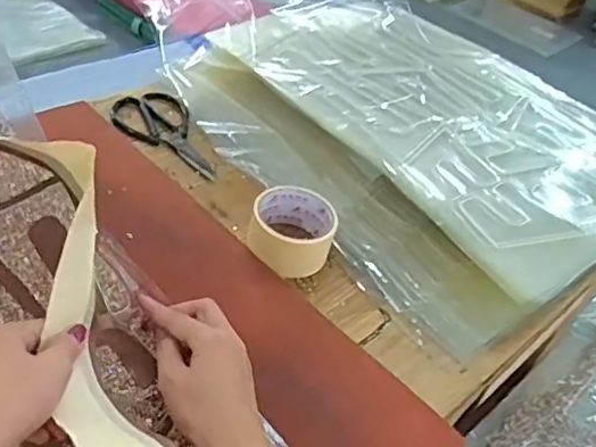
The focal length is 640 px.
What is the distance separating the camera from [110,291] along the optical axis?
1.749 feet

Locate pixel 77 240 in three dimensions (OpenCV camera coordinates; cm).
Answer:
(-16.4, 1.3, 47.2)

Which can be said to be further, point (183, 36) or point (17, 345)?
point (183, 36)

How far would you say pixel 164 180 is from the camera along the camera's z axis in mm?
719

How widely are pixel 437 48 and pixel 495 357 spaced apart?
48.1 centimetres

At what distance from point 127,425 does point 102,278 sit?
15.3 cm

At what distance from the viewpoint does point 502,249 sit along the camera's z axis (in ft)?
2.135

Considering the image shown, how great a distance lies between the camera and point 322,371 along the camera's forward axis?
0.563m

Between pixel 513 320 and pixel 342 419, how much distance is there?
208 mm

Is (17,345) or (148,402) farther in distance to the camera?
(148,402)

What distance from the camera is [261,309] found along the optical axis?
60.5 centimetres

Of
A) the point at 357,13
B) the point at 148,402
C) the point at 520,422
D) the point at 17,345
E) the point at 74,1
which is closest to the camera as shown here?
the point at 17,345

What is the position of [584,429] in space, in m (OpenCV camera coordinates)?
(0.331, 0.238, 0.759)

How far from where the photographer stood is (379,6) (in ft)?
3.154

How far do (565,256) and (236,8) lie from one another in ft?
1.806

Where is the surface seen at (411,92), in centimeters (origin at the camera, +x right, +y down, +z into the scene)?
(14.5, -16.8, 82.8)

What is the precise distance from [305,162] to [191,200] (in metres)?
0.147

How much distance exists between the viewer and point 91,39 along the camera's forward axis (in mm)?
2125

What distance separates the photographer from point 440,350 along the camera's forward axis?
61.3 centimetres

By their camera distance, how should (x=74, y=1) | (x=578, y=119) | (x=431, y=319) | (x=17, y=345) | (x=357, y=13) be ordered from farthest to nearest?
(x=74, y=1), (x=357, y=13), (x=578, y=119), (x=431, y=319), (x=17, y=345)

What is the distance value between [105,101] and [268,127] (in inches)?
8.57

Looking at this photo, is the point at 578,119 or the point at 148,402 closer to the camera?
the point at 148,402

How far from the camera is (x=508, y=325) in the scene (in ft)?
2.067
